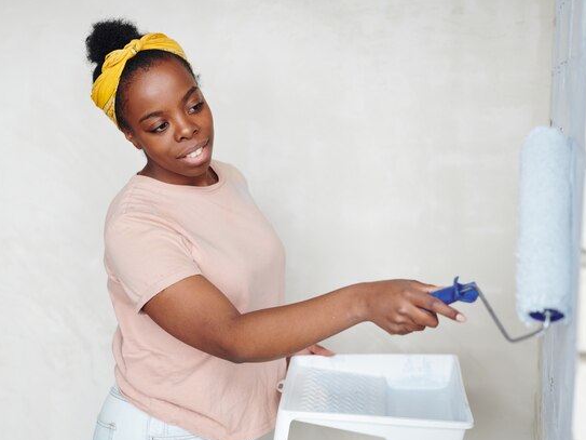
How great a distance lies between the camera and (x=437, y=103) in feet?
6.56

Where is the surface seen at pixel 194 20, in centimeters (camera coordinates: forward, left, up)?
(213, 26, 52)

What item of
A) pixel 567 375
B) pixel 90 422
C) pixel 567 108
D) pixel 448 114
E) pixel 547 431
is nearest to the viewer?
pixel 567 375

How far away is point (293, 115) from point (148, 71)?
75 centimetres

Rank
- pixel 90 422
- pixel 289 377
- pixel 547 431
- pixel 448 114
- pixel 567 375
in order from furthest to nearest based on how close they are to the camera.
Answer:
pixel 90 422
pixel 448 114
pixel 289 377
pixel 547 431
pixel 567 375

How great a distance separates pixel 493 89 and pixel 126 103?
96 centimetres

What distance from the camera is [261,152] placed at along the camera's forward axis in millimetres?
2126

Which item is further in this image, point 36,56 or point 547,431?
point 36,56

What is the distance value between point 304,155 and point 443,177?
1.17 feet

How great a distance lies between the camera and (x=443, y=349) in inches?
82.2

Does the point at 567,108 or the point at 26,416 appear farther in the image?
the point at 26,416

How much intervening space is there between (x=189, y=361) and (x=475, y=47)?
3.44 ft

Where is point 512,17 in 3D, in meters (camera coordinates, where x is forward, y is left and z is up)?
(1.93, -0.52, 0.48)

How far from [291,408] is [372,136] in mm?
879

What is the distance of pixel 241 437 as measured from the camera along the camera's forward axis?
4.84 feet

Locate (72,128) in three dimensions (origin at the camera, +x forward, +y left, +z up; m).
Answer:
(2.25, 0.60, 0.25)

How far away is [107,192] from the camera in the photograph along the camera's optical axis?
2.25 m

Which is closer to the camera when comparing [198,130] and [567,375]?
[567,375]

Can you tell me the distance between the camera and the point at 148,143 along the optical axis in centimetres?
140

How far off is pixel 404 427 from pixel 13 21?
1.60 m

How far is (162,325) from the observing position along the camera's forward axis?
4.20ft

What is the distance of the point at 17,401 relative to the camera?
240cm

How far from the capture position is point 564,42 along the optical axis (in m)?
1.17
